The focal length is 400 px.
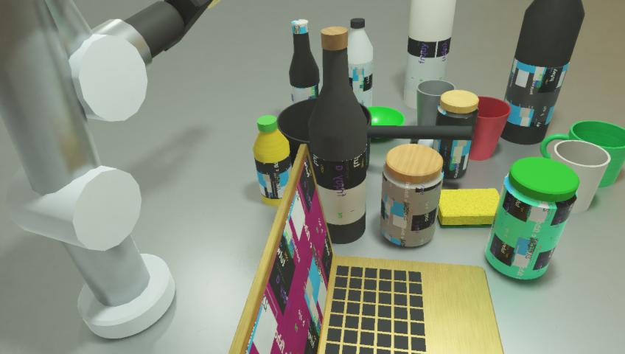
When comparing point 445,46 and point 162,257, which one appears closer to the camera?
point 162,257

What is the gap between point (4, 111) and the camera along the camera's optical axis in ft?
1.140

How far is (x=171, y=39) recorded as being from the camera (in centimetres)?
49.9

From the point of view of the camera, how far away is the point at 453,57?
1140 millimetres

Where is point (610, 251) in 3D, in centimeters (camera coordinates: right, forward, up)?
(41.0, 54.5, -10.3)

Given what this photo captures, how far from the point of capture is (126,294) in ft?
1.584

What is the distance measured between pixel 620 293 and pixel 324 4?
1.554 m

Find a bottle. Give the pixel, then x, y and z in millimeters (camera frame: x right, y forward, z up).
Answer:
(339, 143), at (33, 485, 41)

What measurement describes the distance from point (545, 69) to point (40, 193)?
29.48 inches

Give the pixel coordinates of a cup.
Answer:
(489, 127)

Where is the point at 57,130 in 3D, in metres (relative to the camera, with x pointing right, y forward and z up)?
(-0.234, 0.363, 0.043)

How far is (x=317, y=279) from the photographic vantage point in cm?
45.8

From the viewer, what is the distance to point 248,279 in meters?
0.550

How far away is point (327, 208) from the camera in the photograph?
555mm

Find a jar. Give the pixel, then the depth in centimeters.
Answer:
(531, 216), 45.4 centimeters

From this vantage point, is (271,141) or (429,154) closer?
(429,154)

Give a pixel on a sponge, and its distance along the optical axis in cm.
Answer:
(467, 208), 59.5 cm

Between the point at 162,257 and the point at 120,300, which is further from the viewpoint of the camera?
the point at 162,257

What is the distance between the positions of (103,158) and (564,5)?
0.892m

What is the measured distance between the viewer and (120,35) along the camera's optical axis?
431 mm

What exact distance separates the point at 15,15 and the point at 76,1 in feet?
7.445
